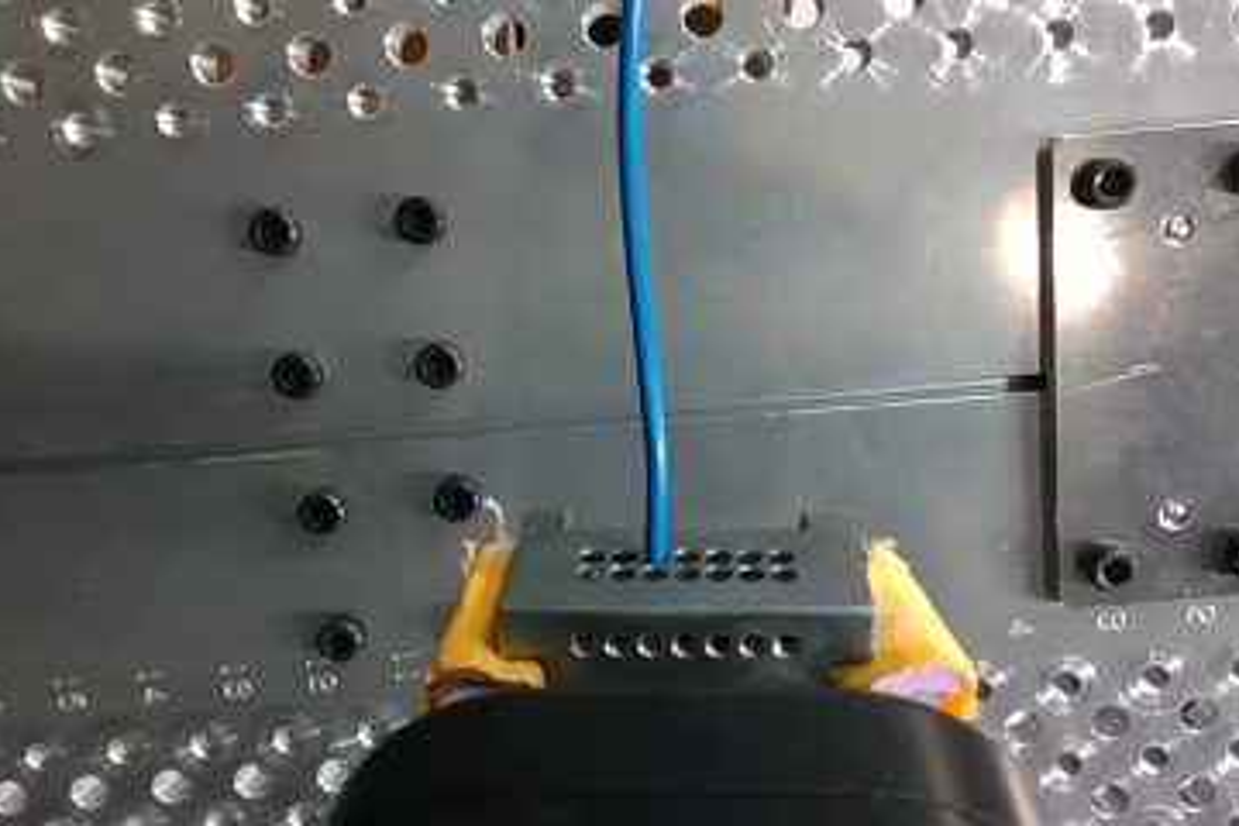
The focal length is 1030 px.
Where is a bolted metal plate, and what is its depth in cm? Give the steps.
Position in the image: (1171, 242)
Edges: (1171, 129), (1171, 597)
Apparent span = 597 - 129 = 468 px
Real span: about 9.9 cm
Distance from the camera = focal length * real span / apparent span = 1030 * 9.9 / 468 = 21.8 cm
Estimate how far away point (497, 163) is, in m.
0.216
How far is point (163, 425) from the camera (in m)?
0.229
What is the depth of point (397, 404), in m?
0.227
